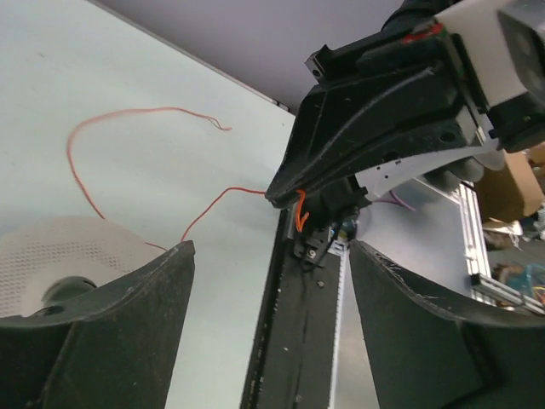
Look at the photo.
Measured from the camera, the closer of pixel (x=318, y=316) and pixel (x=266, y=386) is pixel (x=266, y=386).
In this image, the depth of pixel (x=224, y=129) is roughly 65.0 cm.
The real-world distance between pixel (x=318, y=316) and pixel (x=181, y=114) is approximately 43.8 cm.
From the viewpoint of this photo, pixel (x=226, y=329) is 48.7 cm away.
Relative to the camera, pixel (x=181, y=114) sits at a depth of 61.7 cm.
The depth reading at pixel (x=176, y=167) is 56.4 cm.
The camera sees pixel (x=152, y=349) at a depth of 9.9 cm.
